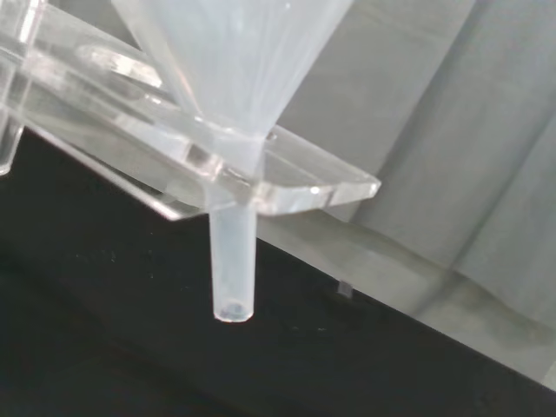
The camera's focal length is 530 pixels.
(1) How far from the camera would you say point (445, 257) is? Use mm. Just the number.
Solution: 995
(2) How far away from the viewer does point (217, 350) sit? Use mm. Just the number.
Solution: 388
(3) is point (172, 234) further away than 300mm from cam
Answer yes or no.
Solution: Yes.
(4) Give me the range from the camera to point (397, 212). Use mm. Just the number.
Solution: 979
